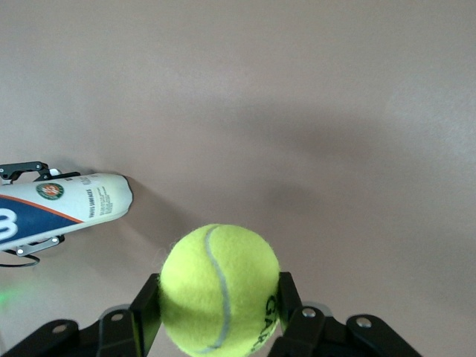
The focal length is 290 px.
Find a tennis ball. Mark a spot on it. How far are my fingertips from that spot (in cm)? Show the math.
Where the fingertips would meet: pixel (220, 284), depth ≈ 16.4 cm
Tennis ball: pixel (219, 279), depth ≈ 12.4 cm
Forward = object depth - fingertip depth = 12.4 - 16.4 = -4.0 cm
Right of the fingertips ≈ 0.2 cm
Down from the fingertips ≈ -1.7 cm
Straight-line distance = sqrt(forward^2 + right^2 + down^2) = sqrt((-4.0)^2 + 0.2^2 + (-1.7)^2) = 4.4 cm
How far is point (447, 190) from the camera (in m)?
0.254
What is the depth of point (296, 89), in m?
0.304
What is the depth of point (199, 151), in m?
0.374
